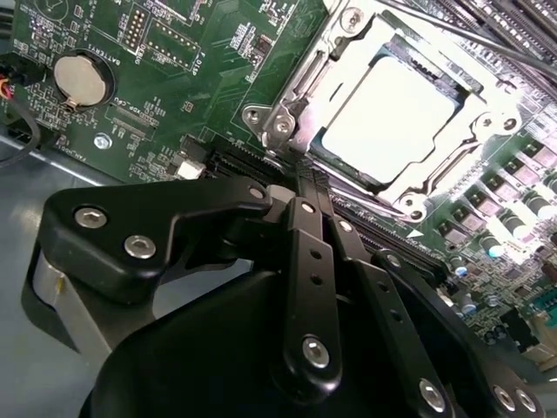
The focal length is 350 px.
Query: Find which of the cpu at <392, 114> and point <518, 259> lies farther from the camera.
Result: Point <518, 259>
Query: Find which of point <423, 237> and point <507, 171> lies farther from the camera.
Result: Point <423, 237>
Query: Find which of point <476, 137> and point <538, 315> lies farther from the camera.
Result: Point <538, 315>
Query: Find which of point <435, 222> and point <190, 405> lies farther from the camera.
Result: Point <435, 222>
